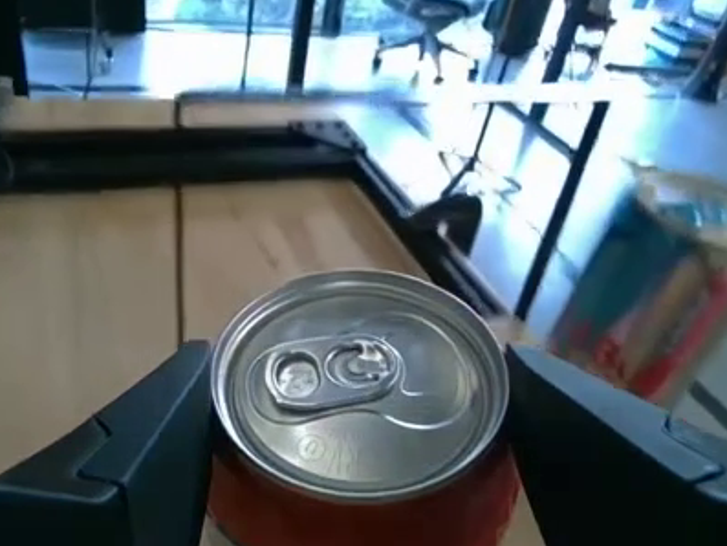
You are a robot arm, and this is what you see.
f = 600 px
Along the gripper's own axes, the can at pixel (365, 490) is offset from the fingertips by 3 mm left, 5 mm down and 26 mm back.
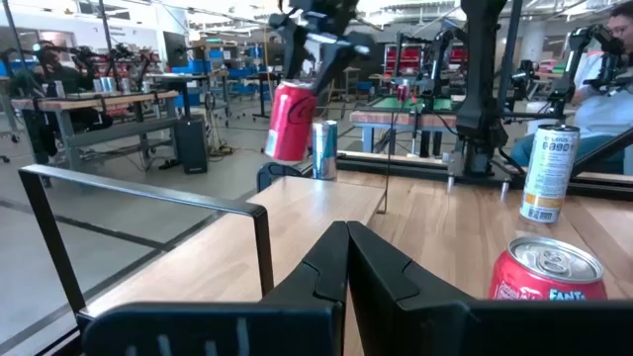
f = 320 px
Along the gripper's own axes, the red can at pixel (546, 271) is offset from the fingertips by 137 mm right, 70 mm down and 78 mm forward.
